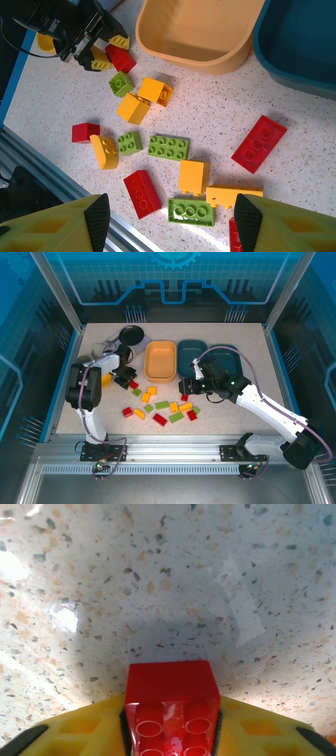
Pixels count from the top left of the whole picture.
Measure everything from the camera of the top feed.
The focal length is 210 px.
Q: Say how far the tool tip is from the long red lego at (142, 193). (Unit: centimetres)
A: 21.9 centimetres.
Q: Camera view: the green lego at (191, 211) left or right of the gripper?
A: Right.
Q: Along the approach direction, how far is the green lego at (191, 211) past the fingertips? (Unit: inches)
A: 5.1 inches.
